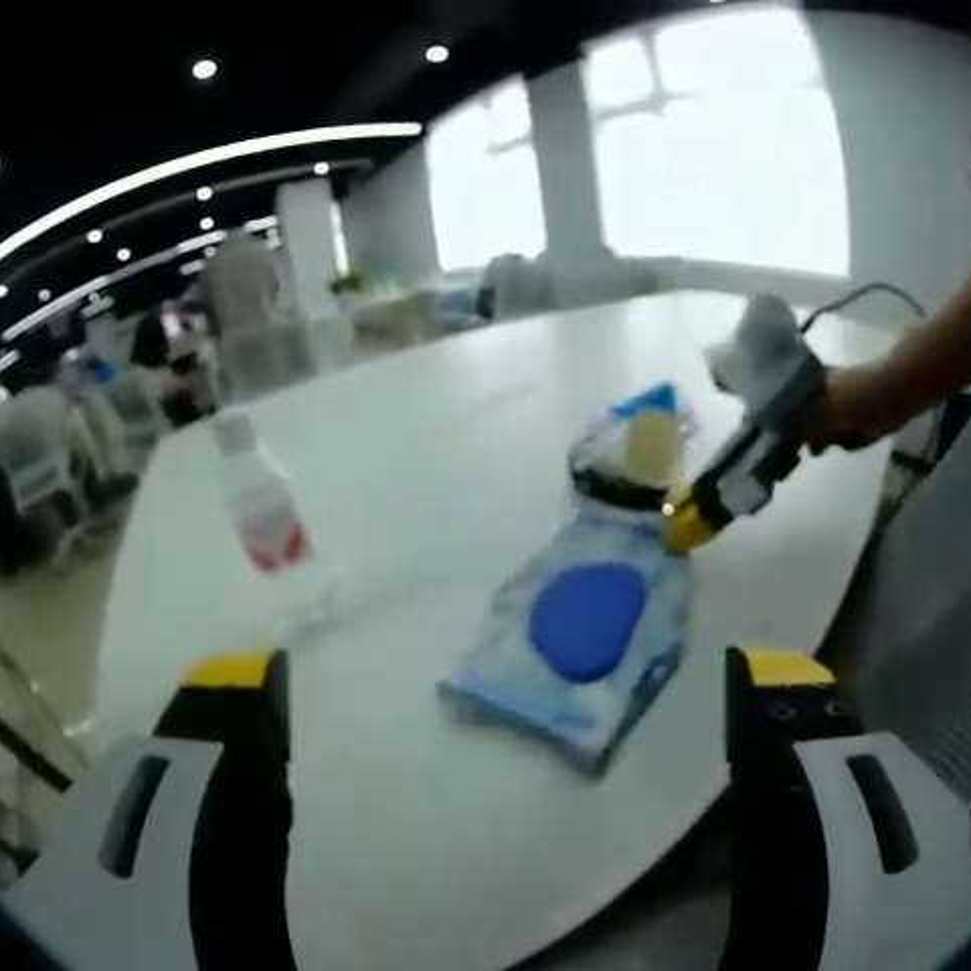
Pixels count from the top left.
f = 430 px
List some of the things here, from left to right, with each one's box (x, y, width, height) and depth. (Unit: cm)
- clear plastic bottle: [212, 415, 126, 226], 25.6 cm
- blue wet wipes pack: [439, 512, 253, 259], 25.8 cm

